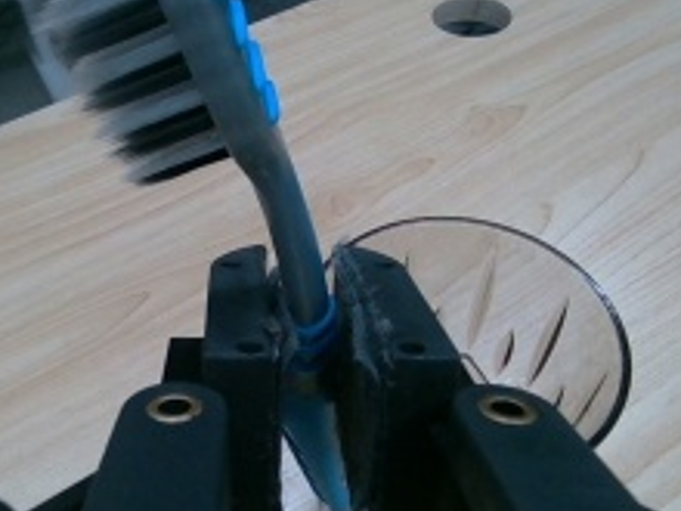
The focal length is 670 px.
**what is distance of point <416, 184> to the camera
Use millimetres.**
352 millimetres.

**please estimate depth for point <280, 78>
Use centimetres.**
41.3 centimetres.

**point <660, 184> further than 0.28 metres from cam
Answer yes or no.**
Yes.

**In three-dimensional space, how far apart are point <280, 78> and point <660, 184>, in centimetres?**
21.3 centimetres.

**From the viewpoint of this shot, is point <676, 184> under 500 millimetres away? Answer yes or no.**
Yes.

